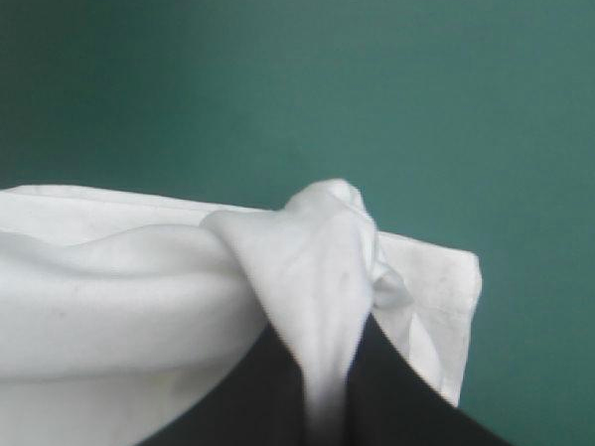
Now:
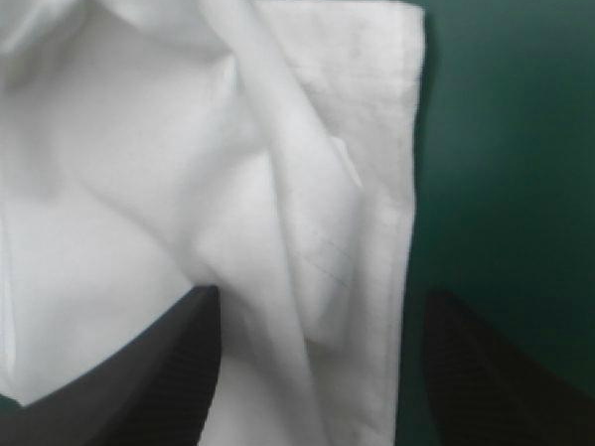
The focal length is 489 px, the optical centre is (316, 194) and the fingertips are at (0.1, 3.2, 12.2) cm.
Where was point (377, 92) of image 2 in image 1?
[455, 306]
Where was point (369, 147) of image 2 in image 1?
[439, 341]
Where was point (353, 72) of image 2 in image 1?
[437, 290]
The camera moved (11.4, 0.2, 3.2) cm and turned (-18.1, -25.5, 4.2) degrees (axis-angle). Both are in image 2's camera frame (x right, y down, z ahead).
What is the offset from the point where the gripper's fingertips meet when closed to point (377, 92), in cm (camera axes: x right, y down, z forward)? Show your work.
Match in image 1: (455, 306)
Lens distortion: small
Without the rotation = (455, 306) rotated by (18.1, 25.5, -4.2) degrees = (745, 133)
Parallax in x = 745 - 377 = 368 px
Pixels from centre = 745 - 316 = 429 px
Depth = (focal length × move right - pixels from centre × move ahead) / parallax = (489 × 11.4 - 429 × 3.2) / 368 = (5574.6 - 1372.8) / 368 = 4201.8 / 368 = 11.4 cm
Right of the camera = (x - centre x) × depth / focal length = (377 - 316) × 11.4 / 489 = 1.4 cm
Down from the camera = (y - centre y) × depth / focal length = (92 - 194) × 11.4 / 489 = -2.4 cm
From the fingertips = (right, down, depth) - fingertips = (1.4, -2.4, 11.4) - (0.1, 3.2, 12.2) = (1.3, -5.6, -0.8) cm
Between the fingers? no
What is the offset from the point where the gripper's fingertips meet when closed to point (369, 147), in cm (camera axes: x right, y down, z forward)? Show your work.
Match in image 1: (439, 341)
Lens distortion: small
Without the rotation = (439, 341) rotated by (18.1, 25.5, -4.2) degrees = (716, 176)
Parallax in x = 716 - 369 = 347 px
Pixels from centre = 716 - 316 = 400 px
Depth = (focal length × move right - pixels from centre × move ahead) / parallax = (489 × 11.4 - 400 × 3.2) / 347 = (5574.6 - 1280) / 347 = 4294.6 / 347 = 12.4 cm
Right of the camera = (x - centre x) × depth / focal length = (369 - 316) × 12.4 / 489 = 1.3 cm
Down from the camera = (y - centre y) × depth / focal length = (147 - 194) × 12.4 / 489 = -1.2 cm
From the fingertips = (right, down, depth) - fingertips = (1.3, -1.2, 12.4) - (0.1, 3.2, 12.2) = (1.2, -4.4, 0.2) cm
Between the fingers? no
